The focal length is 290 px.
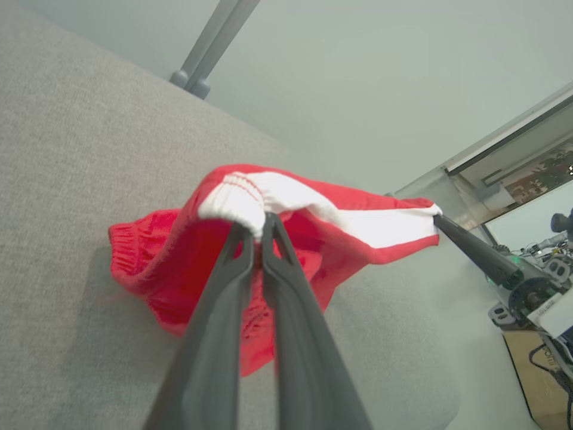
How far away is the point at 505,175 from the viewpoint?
443.4cm

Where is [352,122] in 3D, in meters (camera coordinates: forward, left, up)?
(0.965, -0.210, 0.301)

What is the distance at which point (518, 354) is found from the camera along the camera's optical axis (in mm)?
2091

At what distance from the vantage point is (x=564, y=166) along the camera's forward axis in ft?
12.639

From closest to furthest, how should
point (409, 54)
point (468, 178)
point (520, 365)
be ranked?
point (409, 54) → point (520, 365) → point (468, 178)

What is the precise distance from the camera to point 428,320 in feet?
1.996

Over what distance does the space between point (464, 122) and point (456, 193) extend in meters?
3.686

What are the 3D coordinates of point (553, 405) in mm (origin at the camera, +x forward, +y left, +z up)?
(1793, -1535, -1099)

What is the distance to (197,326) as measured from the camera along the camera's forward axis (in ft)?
0.196

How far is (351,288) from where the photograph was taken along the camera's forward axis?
448 millimetres

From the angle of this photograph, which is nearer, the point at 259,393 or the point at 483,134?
the point at 259,393

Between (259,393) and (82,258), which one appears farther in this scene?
(259,393)

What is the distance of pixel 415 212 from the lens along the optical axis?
297 mm

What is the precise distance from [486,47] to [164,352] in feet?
3.494

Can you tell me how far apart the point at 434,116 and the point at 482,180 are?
4.266m

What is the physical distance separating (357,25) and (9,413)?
875 mm

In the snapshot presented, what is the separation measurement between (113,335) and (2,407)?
72 millimetres

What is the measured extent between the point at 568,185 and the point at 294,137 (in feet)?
13.282

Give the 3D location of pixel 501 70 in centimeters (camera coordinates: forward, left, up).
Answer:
(91.7, -64.0, 43.2)

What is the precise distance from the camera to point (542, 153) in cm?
414.1

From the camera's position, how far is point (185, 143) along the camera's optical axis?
347mm

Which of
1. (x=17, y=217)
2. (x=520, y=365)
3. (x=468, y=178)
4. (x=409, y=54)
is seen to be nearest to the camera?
(x=17, y=217)

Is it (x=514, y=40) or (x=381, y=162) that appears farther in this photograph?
(x=381, y=162)
